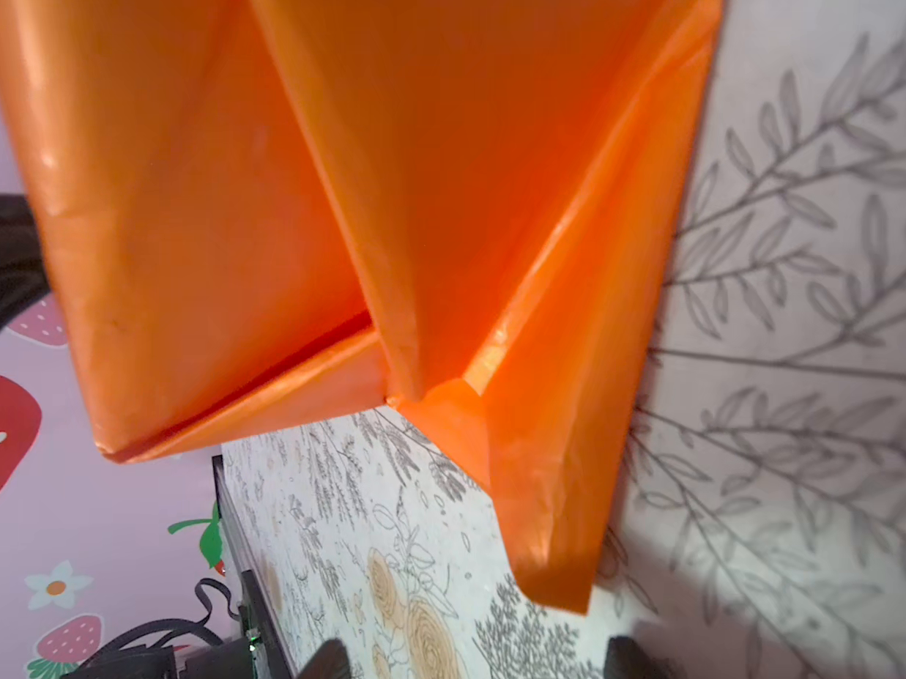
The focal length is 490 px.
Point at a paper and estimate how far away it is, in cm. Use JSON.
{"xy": [431, 151], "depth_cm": 6.4}
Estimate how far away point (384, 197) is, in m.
0.07
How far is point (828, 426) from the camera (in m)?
0.06
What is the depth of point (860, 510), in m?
0.06
